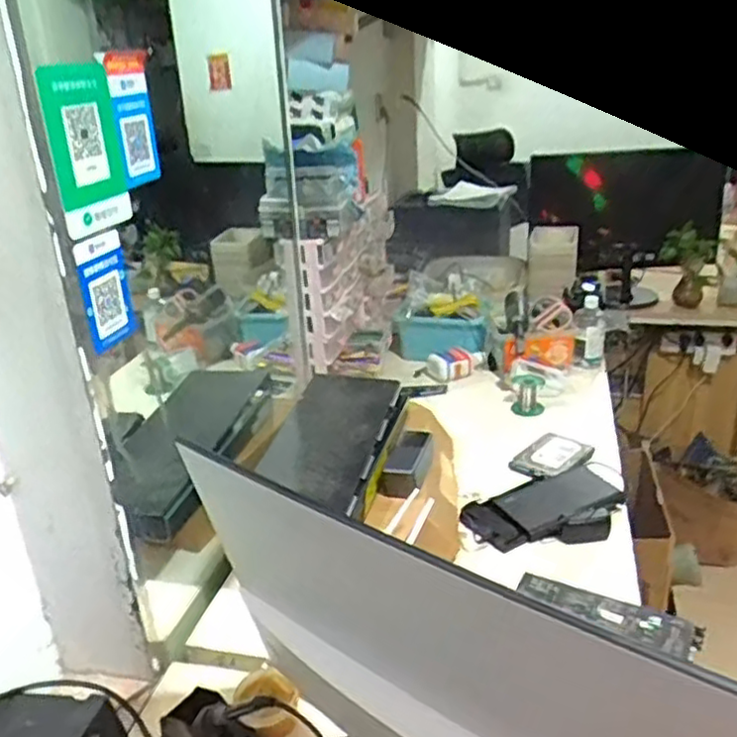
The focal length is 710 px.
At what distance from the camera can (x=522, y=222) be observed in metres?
1.711

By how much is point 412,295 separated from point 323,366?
0.342 m

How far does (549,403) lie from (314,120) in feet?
2.329

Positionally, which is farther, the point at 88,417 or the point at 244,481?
the point at 88,417

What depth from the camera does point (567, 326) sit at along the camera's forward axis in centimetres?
141.9

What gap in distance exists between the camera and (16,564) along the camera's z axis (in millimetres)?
842

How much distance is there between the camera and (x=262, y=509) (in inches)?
23.73

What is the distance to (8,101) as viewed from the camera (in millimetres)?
576

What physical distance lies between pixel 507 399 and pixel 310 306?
0.453 m

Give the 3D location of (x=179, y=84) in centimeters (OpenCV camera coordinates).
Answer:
(-67.2, -101.1, 252.2)

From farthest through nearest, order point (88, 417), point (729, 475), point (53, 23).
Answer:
point (53, 23) → point (729, 475) → point (88, 417)

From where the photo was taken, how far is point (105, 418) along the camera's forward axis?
29.15 inches

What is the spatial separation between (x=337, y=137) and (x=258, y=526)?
730 millimetres

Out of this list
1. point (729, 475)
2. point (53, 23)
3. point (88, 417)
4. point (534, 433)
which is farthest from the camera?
point (53, 23)

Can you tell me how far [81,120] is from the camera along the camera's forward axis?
0.640 m

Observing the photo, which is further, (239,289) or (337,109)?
(239,289)

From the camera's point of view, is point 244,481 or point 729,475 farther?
point 729,475

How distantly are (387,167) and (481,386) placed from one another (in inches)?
26.29

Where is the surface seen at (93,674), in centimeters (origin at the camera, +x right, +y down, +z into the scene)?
(-35.2, 39.1, 90.7)

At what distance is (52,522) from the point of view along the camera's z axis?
2.654 feet

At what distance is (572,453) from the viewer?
1.258 metres

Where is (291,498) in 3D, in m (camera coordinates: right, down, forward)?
(-0.061, 0.103, 0.559)

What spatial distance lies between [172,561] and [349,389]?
39.2 cm
